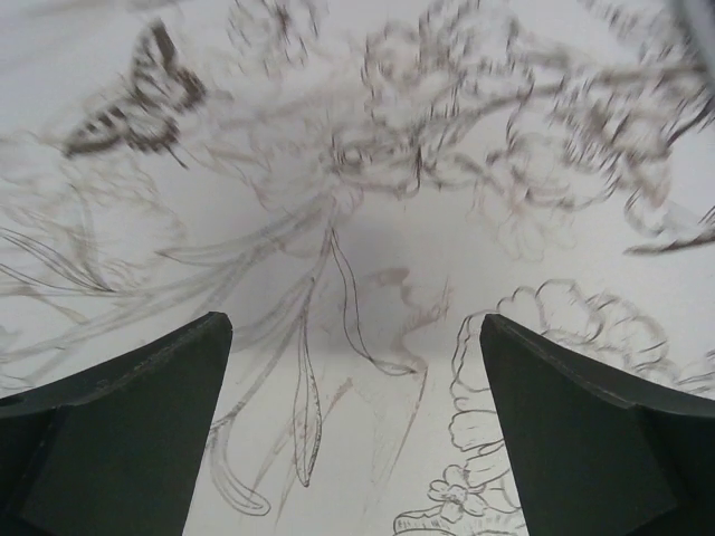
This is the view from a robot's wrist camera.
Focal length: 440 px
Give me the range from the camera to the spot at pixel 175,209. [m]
I'd estimate 0.225 meters.

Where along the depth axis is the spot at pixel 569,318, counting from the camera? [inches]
The depth is 8.3 inches.

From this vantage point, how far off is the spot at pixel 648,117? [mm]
Approximately 229 millimeters.

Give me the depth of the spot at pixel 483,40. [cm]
It's 23.9 centimeters away.

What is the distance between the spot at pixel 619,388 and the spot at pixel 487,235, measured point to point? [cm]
That's roughly 14.3 centimeters.

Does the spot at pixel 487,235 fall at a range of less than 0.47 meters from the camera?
Yes.

